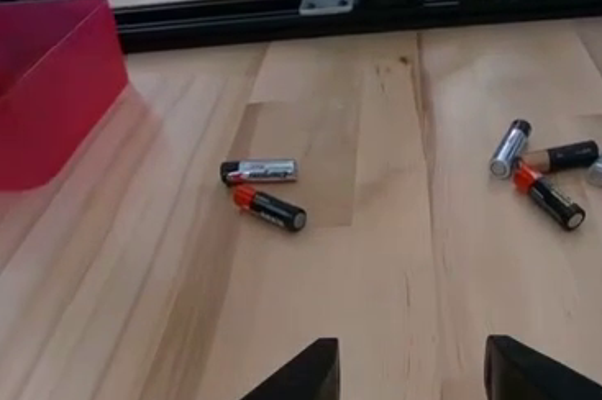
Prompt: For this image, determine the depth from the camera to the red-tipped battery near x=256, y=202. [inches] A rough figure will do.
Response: 13

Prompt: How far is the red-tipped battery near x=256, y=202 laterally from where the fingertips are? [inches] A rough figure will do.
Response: left by 3

